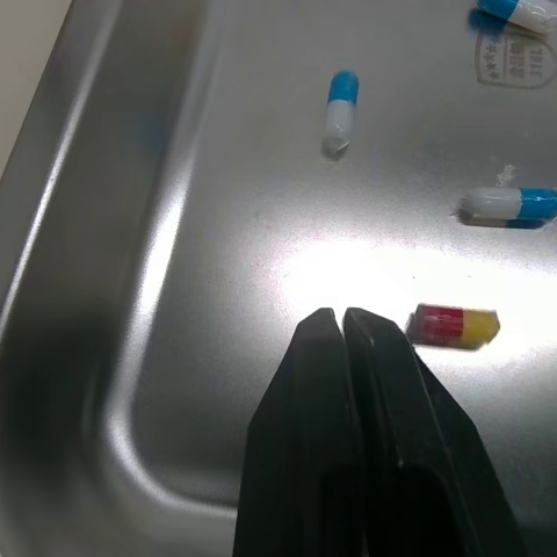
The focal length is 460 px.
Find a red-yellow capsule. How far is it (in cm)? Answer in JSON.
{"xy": [454, 325], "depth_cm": 10.3}
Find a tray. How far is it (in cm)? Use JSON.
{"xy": [46, 233], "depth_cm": 9.0}
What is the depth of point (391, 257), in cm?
11.3
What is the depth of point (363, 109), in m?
0.126
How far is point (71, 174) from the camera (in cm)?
9.5
